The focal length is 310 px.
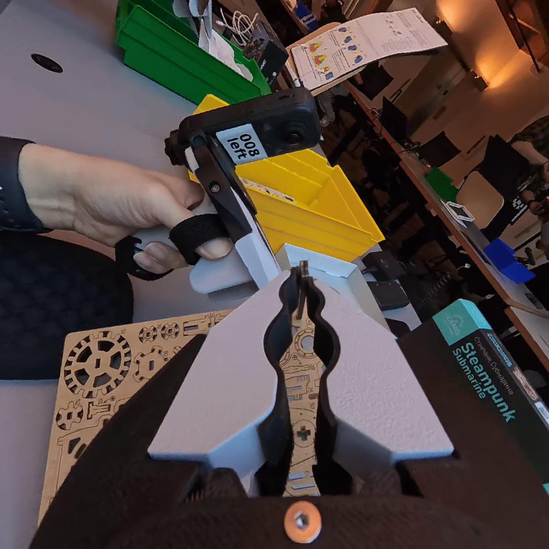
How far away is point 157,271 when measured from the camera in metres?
0.27

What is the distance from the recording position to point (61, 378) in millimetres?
208

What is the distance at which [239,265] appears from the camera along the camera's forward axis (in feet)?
0.72

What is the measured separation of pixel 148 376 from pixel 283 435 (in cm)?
15.4

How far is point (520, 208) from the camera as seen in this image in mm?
2769

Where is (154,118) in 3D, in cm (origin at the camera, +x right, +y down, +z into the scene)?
(-19.8, -25.9, 59.1)

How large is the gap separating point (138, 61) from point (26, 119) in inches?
12.89

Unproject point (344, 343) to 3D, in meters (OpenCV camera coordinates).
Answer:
(0.021, 0.021, 0.090)

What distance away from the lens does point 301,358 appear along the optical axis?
195 millimetres

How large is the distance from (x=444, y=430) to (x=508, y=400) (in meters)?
0.31

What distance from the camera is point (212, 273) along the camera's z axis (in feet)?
0.74

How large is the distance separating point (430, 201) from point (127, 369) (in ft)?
6.67

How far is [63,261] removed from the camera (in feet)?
0.96

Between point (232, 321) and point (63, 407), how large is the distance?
0.17 metres

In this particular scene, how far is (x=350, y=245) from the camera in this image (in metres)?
0.52

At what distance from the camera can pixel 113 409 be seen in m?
0.20

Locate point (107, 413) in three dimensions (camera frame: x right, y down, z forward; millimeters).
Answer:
(-100, 86, 197)

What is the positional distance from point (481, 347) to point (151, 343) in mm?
319
